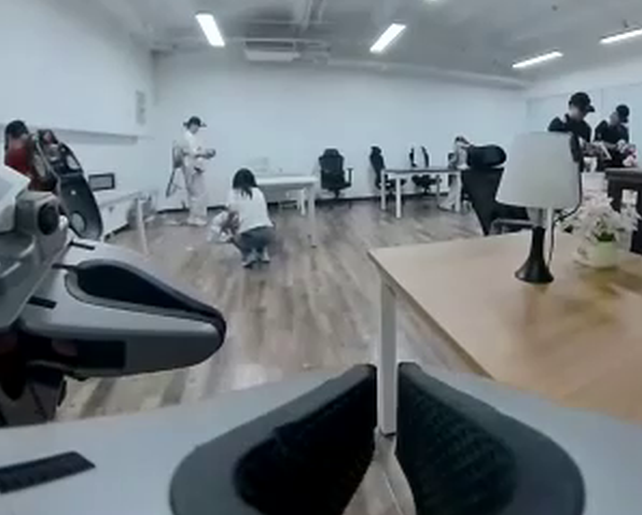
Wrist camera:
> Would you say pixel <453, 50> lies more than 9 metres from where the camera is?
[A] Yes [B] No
[B] No
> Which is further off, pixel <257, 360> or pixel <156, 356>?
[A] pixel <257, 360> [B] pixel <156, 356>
[A] pixel <257, 360>
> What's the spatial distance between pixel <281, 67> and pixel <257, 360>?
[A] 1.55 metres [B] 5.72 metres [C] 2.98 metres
[B] 5.72 metres
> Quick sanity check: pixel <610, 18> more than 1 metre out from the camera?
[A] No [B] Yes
[B] Yes
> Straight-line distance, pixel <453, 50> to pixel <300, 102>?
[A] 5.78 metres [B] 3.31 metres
[B] 3.31 metres
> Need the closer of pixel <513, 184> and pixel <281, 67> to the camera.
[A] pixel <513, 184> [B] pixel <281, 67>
[A] pixel <513, 184>
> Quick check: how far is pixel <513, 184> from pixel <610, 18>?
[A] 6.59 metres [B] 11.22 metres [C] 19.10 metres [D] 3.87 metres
[A] 6.59 metres
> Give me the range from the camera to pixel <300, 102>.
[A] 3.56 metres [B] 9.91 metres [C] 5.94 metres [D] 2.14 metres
[C] 5.94 metres
